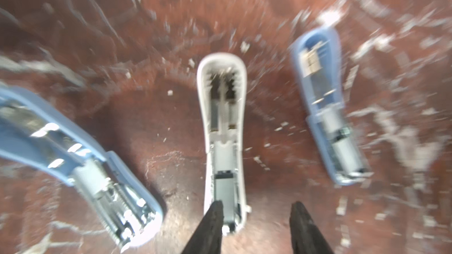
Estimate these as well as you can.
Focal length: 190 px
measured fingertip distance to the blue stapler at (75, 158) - 107 mm
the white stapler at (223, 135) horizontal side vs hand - left
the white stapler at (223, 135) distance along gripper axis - 42 mm
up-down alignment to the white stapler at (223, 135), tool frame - 11 mm up
